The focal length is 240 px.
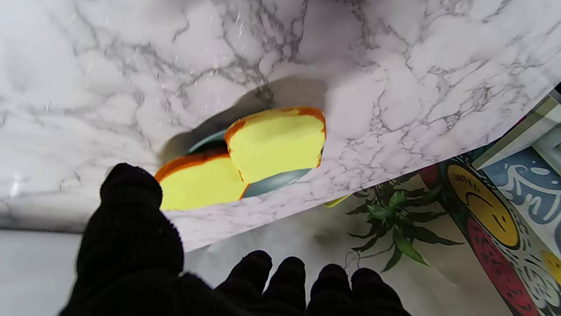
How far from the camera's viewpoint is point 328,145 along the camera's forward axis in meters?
0.343

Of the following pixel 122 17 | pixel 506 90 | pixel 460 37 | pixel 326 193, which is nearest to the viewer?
pixel 122 17

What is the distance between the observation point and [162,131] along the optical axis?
22.6cm

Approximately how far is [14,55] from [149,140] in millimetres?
108

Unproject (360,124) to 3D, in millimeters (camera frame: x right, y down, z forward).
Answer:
(112, -57, 314)

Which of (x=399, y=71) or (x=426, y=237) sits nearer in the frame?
(x=399, y=71)

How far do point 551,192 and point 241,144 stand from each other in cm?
92.4

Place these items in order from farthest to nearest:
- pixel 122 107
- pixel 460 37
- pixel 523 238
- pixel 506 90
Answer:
pixel 523 238 > pixel 506 90 > pixel 460 37 > pixel 122 107

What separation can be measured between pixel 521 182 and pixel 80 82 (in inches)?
40.35

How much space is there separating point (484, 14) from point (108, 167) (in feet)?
1.264

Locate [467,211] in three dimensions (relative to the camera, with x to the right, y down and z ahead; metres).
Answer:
(0.582, 0.131, 0.719)

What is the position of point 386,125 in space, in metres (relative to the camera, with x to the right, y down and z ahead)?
(0.155, -0.059, 0.335)

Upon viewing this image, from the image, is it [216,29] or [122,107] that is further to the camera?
[122,107]

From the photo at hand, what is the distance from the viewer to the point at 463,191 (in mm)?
750

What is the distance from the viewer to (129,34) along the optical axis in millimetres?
145

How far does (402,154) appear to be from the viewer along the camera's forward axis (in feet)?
1.473

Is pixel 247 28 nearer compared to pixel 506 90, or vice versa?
pixel 247 28

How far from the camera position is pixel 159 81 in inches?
7.08

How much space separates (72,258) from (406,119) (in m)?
0.501

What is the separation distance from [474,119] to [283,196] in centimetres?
35.3

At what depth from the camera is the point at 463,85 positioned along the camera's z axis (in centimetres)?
29.5

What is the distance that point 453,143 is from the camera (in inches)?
18.64

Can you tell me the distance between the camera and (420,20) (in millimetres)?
193
